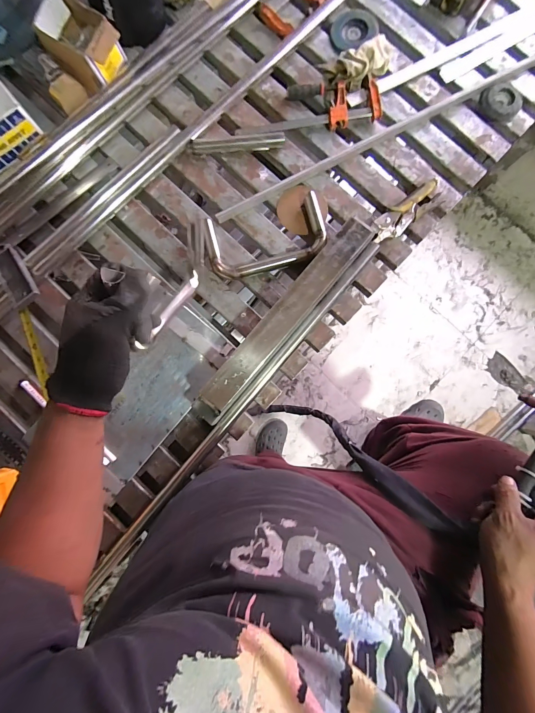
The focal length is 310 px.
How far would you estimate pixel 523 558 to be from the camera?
0.369 m

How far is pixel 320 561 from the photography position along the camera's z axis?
310mm

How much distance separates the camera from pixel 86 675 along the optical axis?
0.589ft

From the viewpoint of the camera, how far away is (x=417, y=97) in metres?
0.629

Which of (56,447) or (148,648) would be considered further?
(56,447)

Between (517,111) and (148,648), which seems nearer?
(148,648)

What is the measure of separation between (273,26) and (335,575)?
3.143ft

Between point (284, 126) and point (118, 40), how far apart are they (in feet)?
1.093

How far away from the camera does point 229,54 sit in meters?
0.616

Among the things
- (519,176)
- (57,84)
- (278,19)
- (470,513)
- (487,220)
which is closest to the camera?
(470,513)

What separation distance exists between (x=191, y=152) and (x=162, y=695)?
739mm

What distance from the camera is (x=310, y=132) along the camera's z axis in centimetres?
62.0

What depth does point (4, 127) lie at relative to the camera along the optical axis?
54.1cm

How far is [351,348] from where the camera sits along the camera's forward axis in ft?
4.822

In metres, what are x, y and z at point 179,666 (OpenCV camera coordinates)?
(-0.058, 0.205, 0.202)

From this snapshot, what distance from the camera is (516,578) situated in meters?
0.365

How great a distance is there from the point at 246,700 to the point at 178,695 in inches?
1.78

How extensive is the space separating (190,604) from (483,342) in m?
1.677

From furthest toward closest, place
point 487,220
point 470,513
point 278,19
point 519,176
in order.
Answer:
1. point 487,220
2. point 519,176
3. point 278,19
4. point 470,513

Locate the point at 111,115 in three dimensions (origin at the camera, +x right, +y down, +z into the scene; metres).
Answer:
(-0.303, -0.470, 0.597)

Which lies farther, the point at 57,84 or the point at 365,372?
the point at 365,372

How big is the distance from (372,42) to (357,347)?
1070 millimetres

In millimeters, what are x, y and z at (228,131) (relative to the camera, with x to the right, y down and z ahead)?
(-78, -449, 610)
